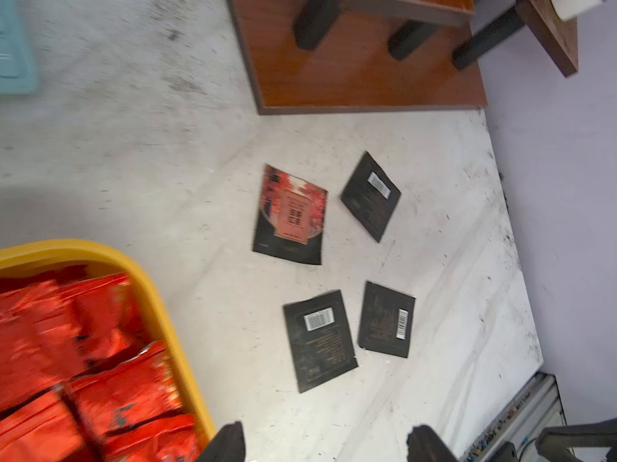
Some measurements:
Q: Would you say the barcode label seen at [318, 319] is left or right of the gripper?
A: left
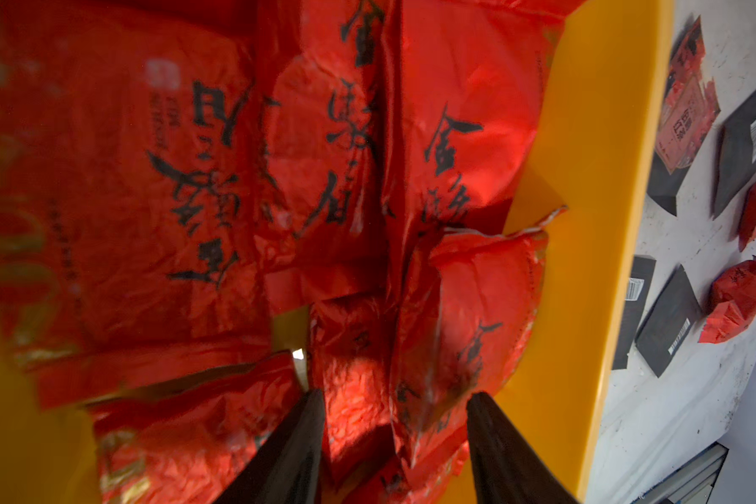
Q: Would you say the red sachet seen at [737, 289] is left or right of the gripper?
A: right
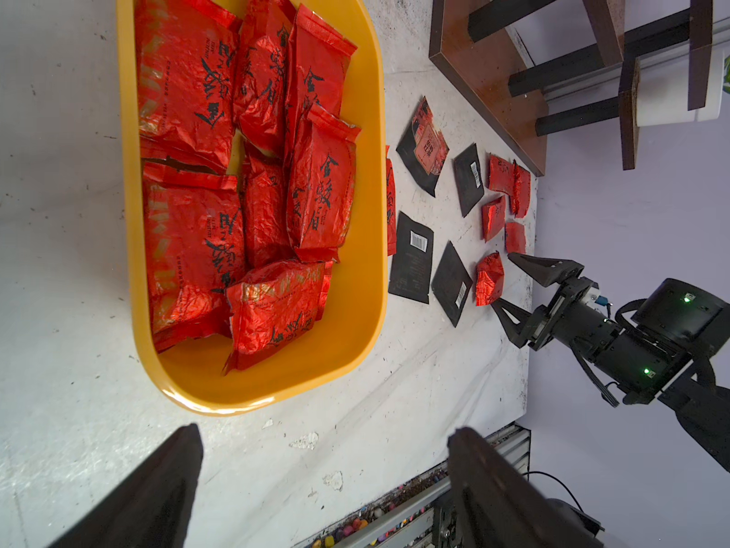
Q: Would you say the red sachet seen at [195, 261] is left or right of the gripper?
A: left
